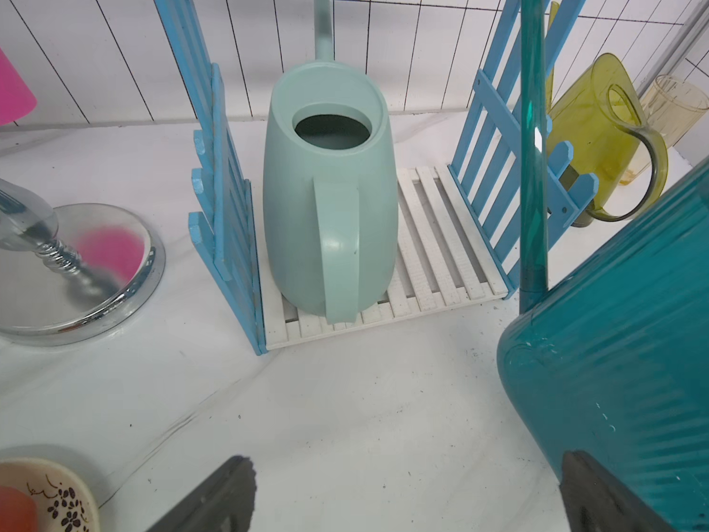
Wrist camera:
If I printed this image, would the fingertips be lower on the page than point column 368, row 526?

No

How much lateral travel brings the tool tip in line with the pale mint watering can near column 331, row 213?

Left 3.7cm

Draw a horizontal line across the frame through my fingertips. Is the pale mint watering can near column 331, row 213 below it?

No

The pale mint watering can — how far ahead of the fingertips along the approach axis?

Approx. 13.4cm

